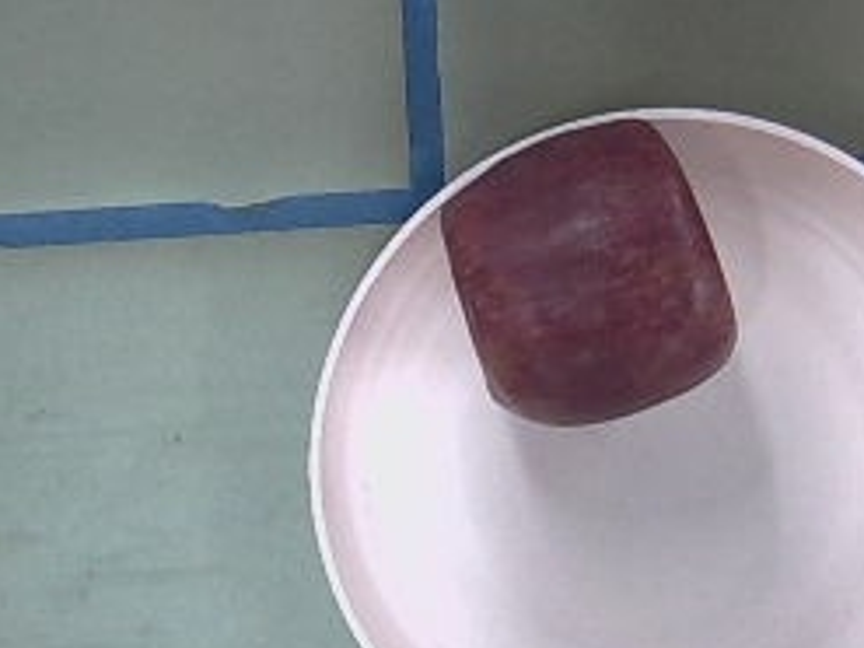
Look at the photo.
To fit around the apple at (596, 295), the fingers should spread 6.2 centimetres.
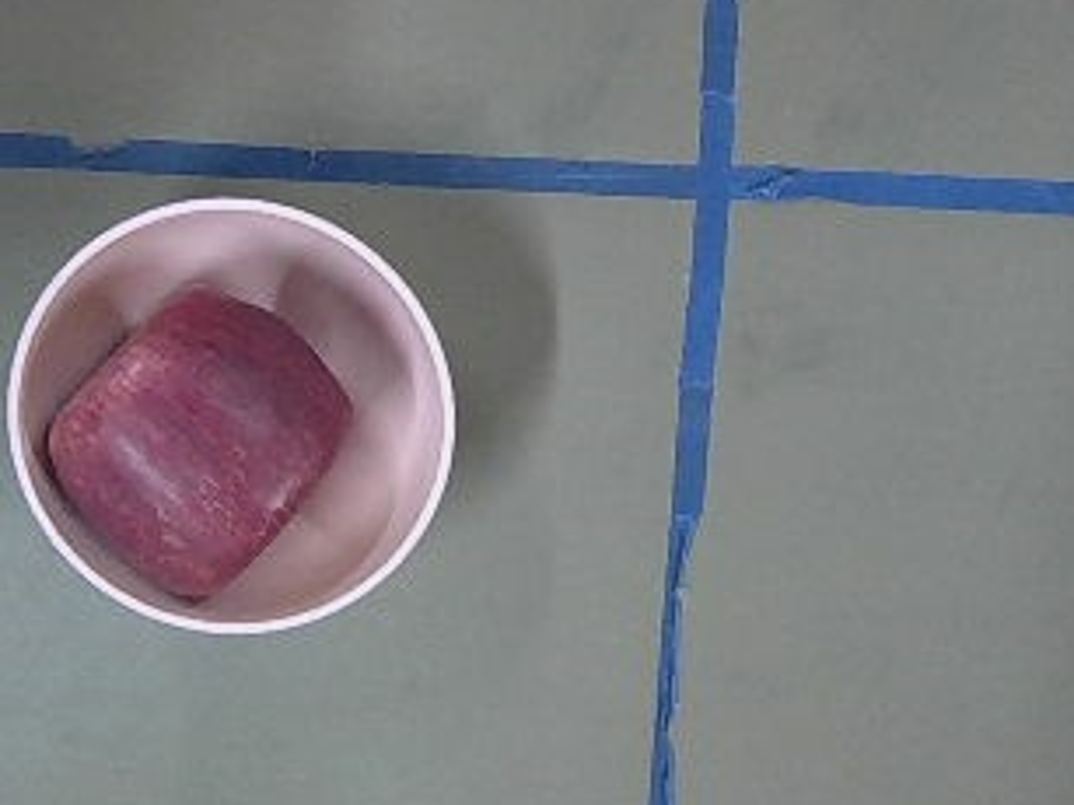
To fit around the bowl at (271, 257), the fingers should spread 11.8 centimetres.
